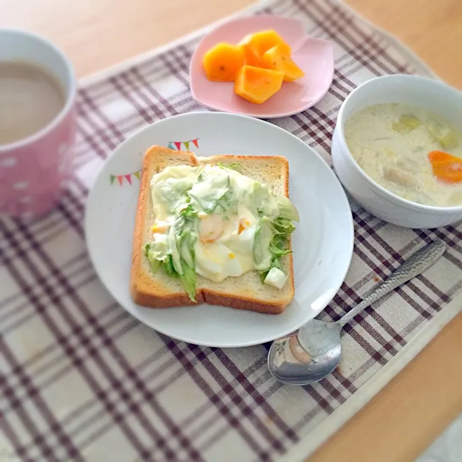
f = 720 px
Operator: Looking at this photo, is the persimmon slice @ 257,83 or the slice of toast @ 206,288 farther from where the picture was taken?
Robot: the persimmon slice
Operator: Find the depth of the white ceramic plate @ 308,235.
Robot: roughly 57.8 cm
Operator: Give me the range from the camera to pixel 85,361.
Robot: roughly 51.1 cm
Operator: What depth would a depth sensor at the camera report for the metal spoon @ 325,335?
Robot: roughly 53.8 cm
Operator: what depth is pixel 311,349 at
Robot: roughly 53.0 cm
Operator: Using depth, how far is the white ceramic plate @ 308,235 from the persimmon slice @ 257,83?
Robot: roughly 16.0 cm
